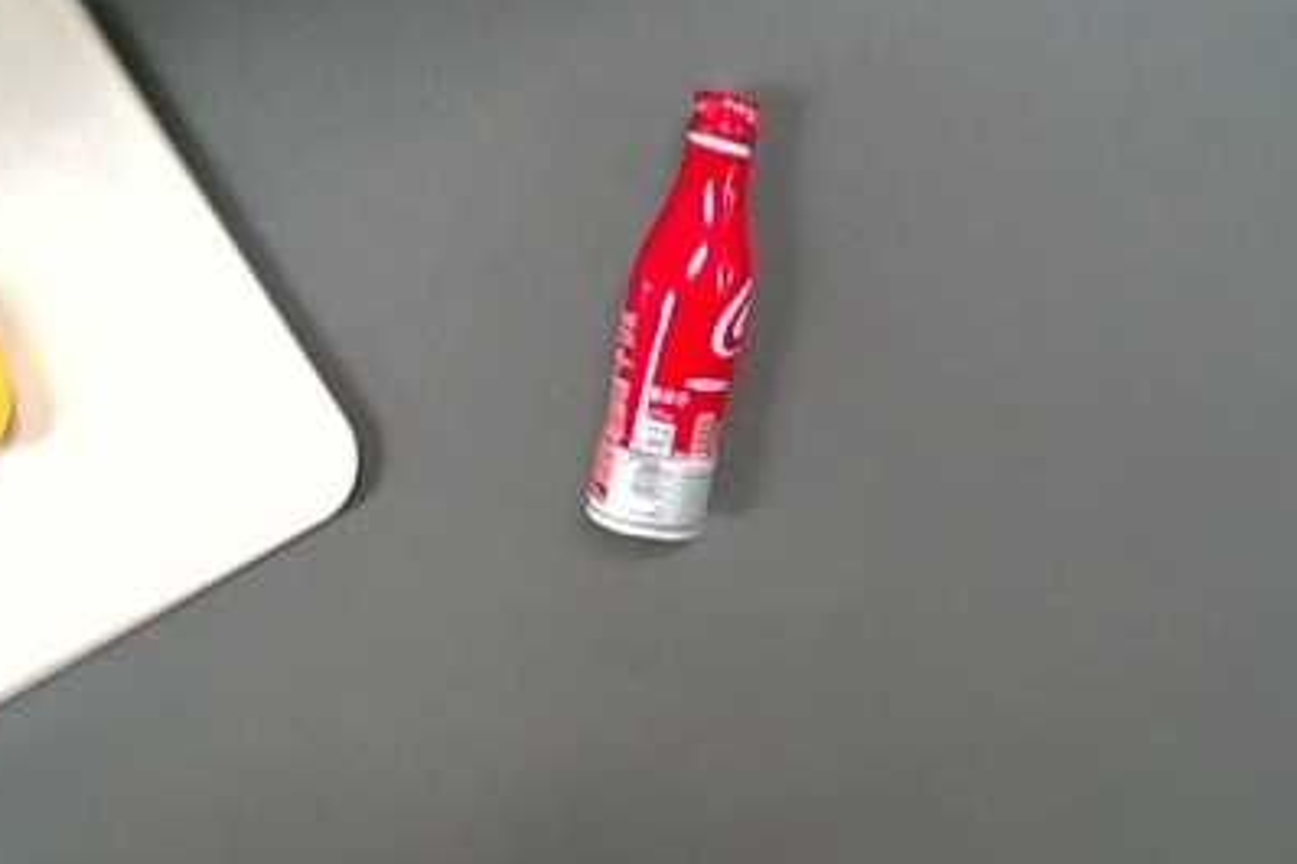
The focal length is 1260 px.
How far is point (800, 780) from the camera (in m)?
0.603
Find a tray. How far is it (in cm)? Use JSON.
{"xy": [102, 497], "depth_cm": 57.5}
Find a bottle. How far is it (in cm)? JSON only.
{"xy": [672, 321], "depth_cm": 49.8}
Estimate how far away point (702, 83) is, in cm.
52.3
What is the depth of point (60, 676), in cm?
59.6
